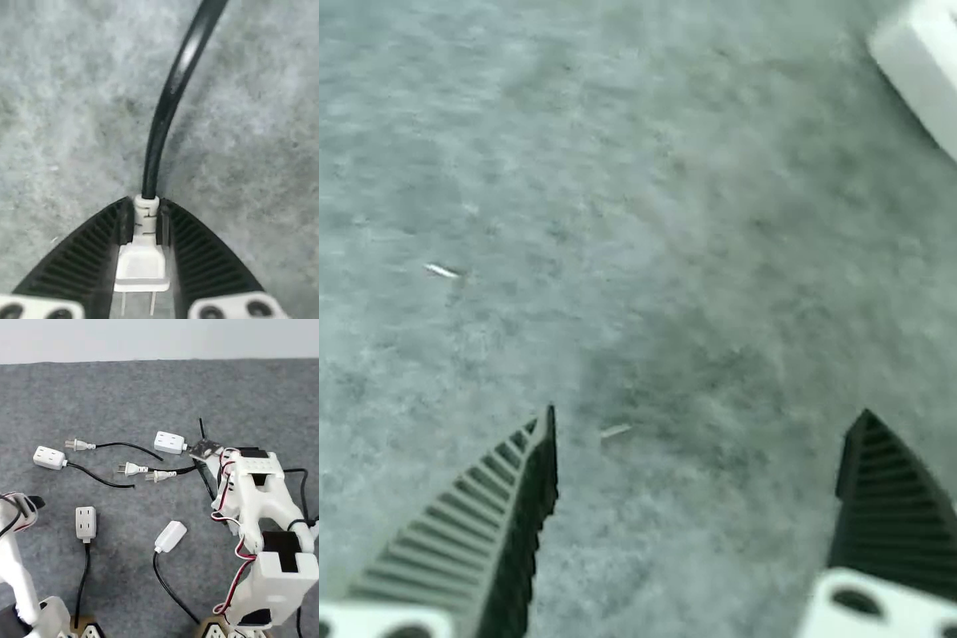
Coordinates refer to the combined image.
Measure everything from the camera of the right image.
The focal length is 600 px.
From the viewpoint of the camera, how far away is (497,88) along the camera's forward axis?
135 millimetres

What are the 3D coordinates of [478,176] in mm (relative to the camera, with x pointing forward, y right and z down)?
(135, -36, -32)

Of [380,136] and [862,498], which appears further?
[380,136]

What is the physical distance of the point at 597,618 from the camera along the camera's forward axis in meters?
0.143

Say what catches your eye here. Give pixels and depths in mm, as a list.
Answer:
- grey table [398,159]: 134 mm

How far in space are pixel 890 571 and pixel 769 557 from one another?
2.84 inches

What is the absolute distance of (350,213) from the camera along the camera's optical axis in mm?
133

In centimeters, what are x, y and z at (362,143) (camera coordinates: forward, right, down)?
(13.3, -6.1, -3.9)

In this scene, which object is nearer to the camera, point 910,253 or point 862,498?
point 862,498

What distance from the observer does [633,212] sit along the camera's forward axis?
0.139 m

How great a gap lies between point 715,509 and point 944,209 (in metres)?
0.089

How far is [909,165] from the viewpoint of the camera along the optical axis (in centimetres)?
14.5

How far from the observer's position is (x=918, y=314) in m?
0.148

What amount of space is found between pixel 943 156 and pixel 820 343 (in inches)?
2.06

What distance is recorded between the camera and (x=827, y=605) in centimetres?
7.3

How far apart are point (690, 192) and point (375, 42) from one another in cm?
7.8

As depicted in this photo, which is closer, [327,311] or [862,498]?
[862,498]

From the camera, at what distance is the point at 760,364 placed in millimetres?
144
